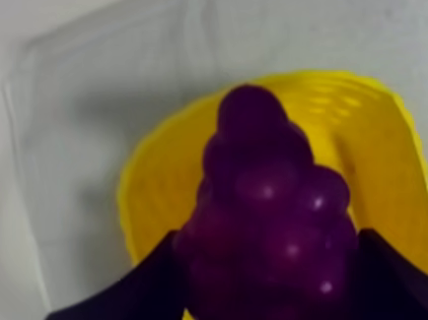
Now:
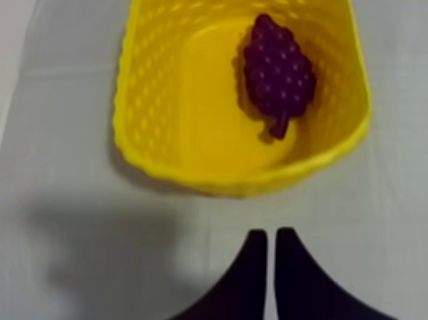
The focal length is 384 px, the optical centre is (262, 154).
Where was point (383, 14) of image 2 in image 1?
out of view
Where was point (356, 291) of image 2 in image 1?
out of view
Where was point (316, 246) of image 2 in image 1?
out of view
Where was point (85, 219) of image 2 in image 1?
out of view
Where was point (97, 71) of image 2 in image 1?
[115, 227]
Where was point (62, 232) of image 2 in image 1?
out of view
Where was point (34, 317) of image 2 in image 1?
out of view
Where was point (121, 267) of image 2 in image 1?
out of view
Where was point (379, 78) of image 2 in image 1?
out of view
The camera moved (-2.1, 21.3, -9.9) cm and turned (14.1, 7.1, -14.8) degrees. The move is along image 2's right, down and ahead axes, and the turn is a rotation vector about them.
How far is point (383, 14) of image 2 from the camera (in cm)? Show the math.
In image 1: out of view, so can't triangulate
Depth by eye ≈ 43.7 cm
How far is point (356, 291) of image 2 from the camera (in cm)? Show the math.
In image 1: out of view, so can't triangulate
Depth by eye ≈ 34.0 cm
